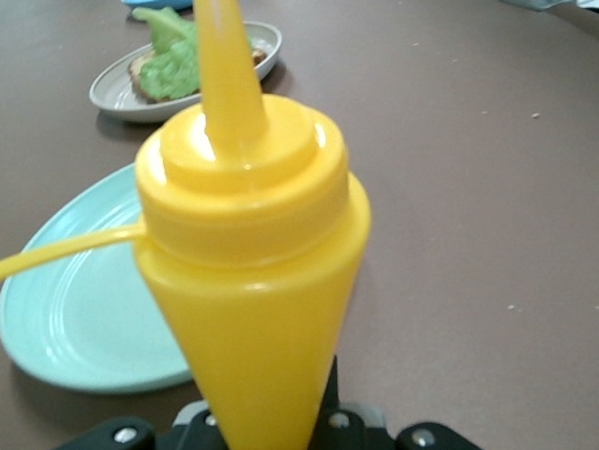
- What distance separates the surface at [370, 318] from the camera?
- approximately 24.6 centimetres
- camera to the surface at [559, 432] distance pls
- approximately 18.6 centimetres
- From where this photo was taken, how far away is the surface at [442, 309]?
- approximately 24.0 centimetres
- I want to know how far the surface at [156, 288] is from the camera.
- approximately 8.5 centimetres
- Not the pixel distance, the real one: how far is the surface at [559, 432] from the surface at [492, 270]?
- approximately 8.4 centimetres
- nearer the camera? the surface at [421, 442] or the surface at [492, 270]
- the surface at [421, 442]
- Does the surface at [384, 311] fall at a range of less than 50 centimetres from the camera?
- yes
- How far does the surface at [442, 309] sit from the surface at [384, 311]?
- approximately 2.8 centimetres
